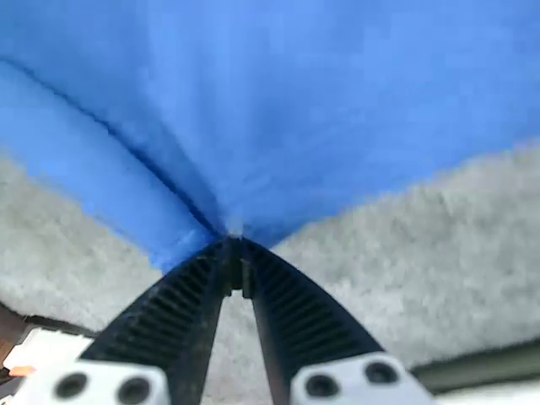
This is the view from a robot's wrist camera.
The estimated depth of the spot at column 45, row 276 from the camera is 208 mm.
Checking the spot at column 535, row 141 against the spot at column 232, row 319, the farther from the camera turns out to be the spot at column 232, row 319.
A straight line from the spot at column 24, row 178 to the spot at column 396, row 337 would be 192 mm long.
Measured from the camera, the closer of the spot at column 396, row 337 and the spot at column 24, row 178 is the spot at column 24, row 178.
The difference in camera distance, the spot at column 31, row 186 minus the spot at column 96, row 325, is -68 mm.
